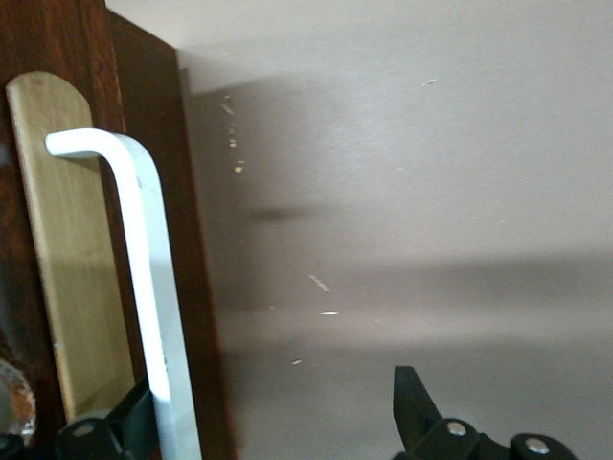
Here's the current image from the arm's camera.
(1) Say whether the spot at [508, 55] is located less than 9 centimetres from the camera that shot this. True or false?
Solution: false
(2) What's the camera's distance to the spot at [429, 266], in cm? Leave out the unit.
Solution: 24.3
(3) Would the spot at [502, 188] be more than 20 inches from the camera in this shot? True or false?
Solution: false
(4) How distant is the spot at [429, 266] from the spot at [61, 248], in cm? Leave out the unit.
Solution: 20.2
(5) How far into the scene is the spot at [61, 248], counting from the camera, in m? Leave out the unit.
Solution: 0.131
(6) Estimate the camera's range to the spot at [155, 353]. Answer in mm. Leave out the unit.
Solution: 124
